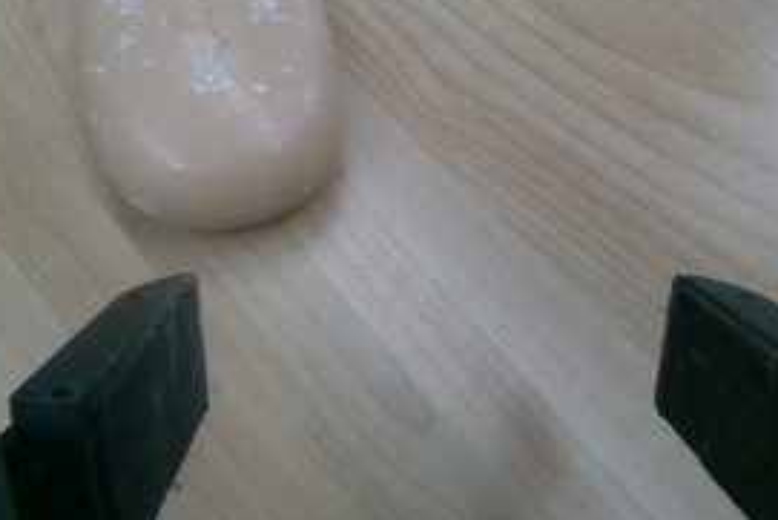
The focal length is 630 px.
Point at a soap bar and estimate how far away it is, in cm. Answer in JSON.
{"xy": [199, 27], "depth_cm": 13.3}
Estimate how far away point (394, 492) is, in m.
0.126
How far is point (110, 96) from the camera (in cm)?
12.9
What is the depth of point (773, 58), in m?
0.174
